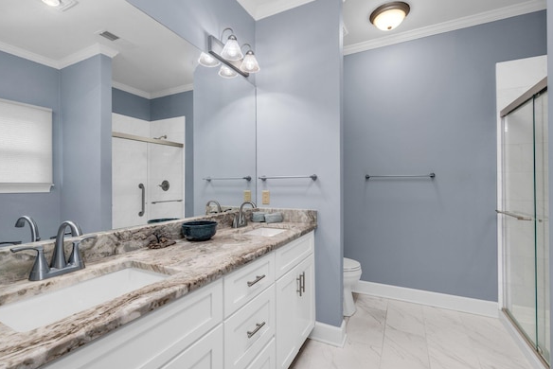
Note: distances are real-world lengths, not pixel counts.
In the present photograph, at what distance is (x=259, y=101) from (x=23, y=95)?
1571 mm

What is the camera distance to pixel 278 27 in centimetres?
216

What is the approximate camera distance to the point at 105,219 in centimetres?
114

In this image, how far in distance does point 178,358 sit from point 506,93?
3006mm

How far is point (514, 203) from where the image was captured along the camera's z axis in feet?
6.80

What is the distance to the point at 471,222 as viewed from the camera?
233 centimetres

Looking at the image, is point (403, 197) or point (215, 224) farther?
point (403, 197)

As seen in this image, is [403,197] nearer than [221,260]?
No

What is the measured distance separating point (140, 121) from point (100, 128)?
0.67 ft

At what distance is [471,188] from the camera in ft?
7.65

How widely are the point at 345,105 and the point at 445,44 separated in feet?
3.38

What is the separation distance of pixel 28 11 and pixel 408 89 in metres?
2.75

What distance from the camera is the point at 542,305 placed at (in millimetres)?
1680

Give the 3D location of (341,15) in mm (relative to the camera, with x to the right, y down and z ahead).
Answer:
(488, -1272, 1945)

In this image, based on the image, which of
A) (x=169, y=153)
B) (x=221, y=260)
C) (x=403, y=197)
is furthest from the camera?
(x=403, y=197)

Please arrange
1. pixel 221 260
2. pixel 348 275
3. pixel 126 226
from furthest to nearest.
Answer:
pixel 348 275 > pixel 126 226 > pixel 221 260

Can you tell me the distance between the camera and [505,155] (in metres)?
2.20

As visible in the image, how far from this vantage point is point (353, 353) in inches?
69.0

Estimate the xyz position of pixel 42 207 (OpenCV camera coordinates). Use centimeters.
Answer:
(-87, 9, 94)

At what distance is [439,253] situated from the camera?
2432mm

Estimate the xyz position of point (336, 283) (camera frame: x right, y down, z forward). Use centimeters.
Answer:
(45, 73, 190)

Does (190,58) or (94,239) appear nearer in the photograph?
(94,239)

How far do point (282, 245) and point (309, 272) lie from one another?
53 cm
